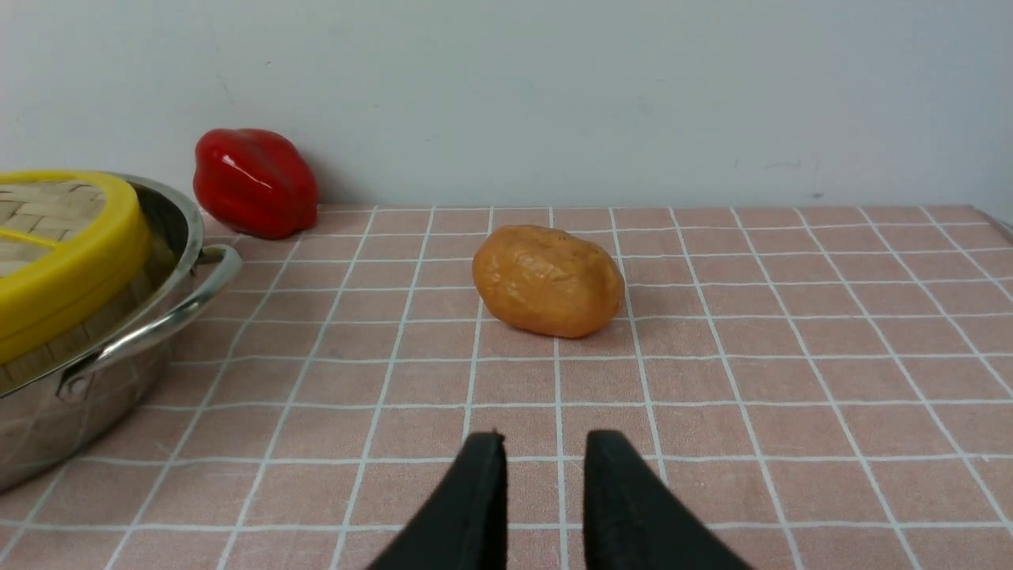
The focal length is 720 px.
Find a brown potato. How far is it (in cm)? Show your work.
Position in the image: (548, 280)
Endpoints: (471, 264), (623, 299)
Apparent span = √((623 − 471)² + (299 − 264)²) = 156 px
True span ≈ 8.4 cm
Distance = focal length × true span / apparent span = 720 × 8.4 / 156 = 38.8 cm
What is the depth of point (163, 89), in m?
0.518
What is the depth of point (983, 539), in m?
0.282
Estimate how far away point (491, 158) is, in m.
0.534
